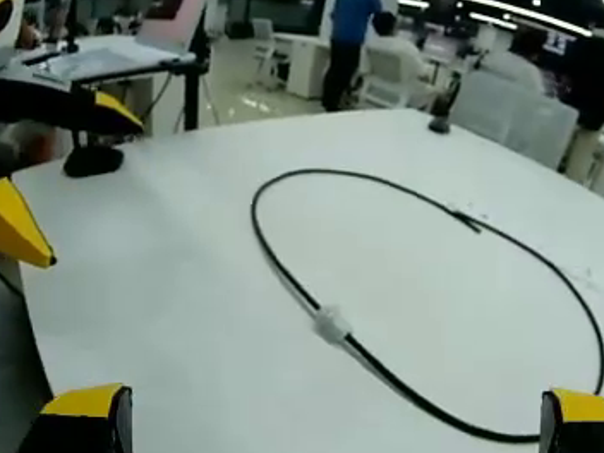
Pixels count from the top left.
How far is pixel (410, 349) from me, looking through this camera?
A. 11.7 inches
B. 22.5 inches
A.
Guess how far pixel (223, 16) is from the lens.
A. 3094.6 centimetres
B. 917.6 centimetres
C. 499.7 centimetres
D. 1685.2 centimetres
C.
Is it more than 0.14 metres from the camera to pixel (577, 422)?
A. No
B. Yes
A.
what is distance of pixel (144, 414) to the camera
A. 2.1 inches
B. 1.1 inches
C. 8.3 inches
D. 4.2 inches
C.
